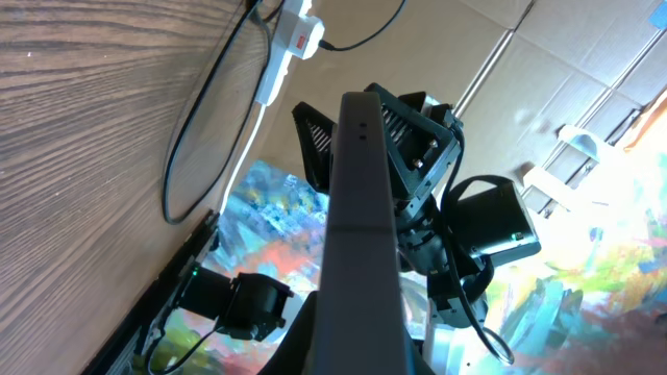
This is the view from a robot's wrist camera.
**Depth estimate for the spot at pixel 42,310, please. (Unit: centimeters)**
It's 20.2 cm away.

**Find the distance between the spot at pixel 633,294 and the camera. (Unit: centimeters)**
Somewhere near 115.4 cm.

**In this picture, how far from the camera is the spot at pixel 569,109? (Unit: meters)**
Approximately 0.891 m.

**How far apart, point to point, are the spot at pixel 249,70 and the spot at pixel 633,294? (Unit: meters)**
I'd say 1.443 m.

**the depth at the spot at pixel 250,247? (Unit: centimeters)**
Estimated at 118.9 cm.

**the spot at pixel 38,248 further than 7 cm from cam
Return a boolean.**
true

